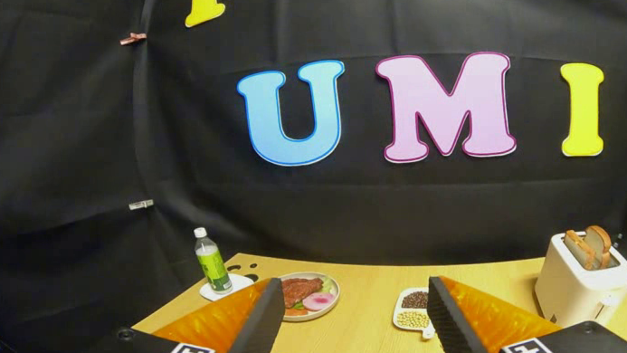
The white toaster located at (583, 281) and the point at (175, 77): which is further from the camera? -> point at (175, 77)
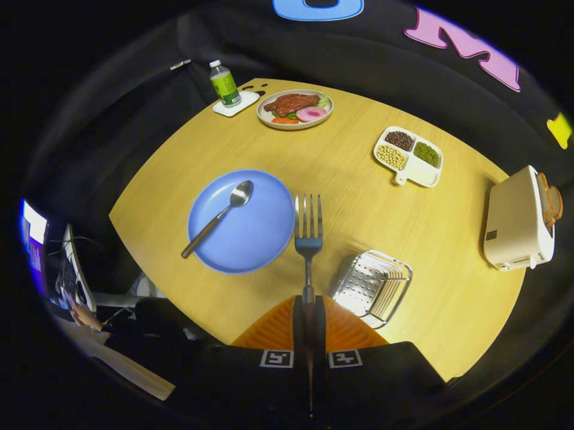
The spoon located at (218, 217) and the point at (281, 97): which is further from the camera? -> point at (281, 97)
